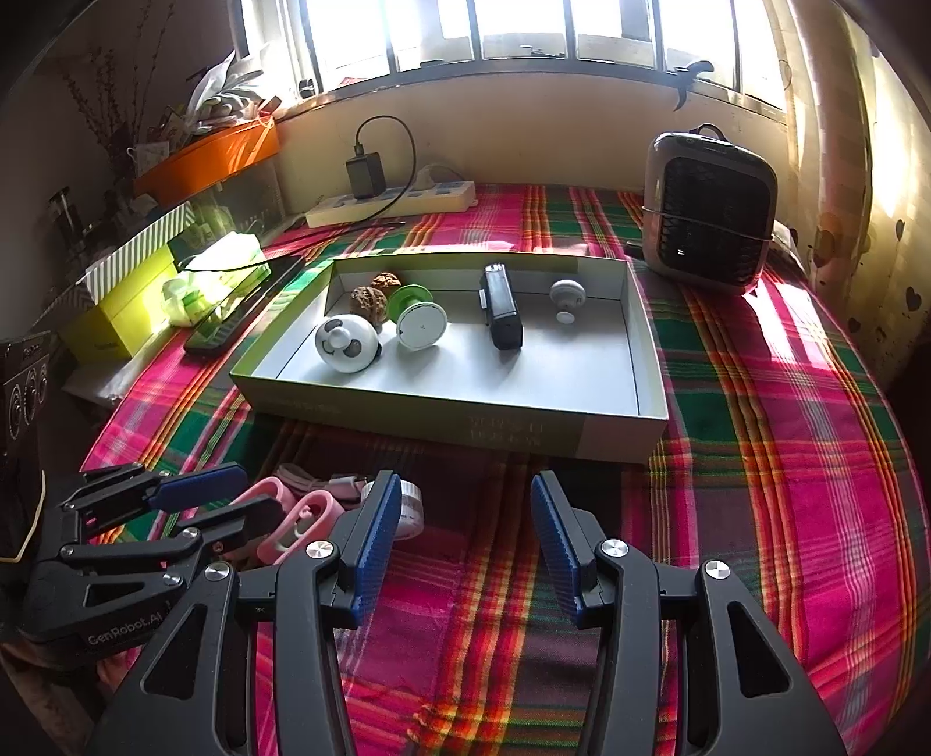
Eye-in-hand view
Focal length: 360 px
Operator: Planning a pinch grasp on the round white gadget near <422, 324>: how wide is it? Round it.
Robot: 3 centimetres.
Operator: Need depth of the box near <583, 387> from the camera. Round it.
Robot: 20 centimetres.
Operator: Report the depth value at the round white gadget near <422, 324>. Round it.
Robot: 22 centimetres.
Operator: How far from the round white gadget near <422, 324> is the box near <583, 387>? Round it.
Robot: 11 centimetres.
